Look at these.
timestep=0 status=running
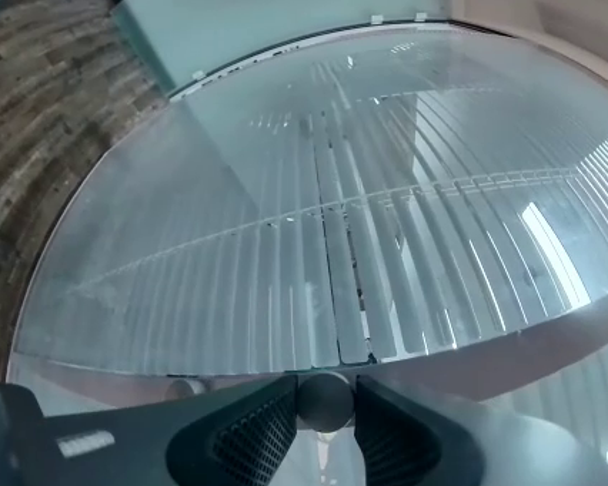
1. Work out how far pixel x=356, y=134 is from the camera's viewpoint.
0.29 m
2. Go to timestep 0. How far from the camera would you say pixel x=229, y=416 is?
0.05 m
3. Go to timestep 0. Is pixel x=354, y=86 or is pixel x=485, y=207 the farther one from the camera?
Pixel x=354, y=86
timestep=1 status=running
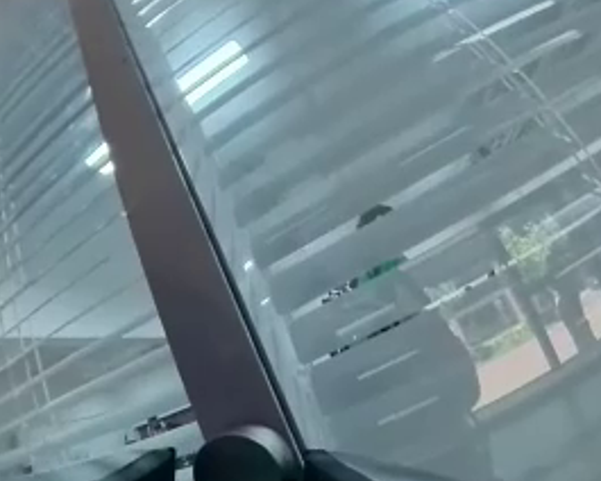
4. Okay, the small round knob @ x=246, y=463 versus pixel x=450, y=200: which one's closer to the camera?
The small round knob @ x=246, y=463
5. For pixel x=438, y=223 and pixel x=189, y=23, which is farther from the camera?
Pixel x=189, y=23
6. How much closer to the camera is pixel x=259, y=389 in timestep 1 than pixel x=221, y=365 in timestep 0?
0.04 m
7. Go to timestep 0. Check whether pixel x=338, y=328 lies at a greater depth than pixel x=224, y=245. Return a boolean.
False
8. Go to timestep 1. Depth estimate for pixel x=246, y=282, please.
0.13 m
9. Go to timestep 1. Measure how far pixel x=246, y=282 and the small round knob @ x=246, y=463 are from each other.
0.06 m
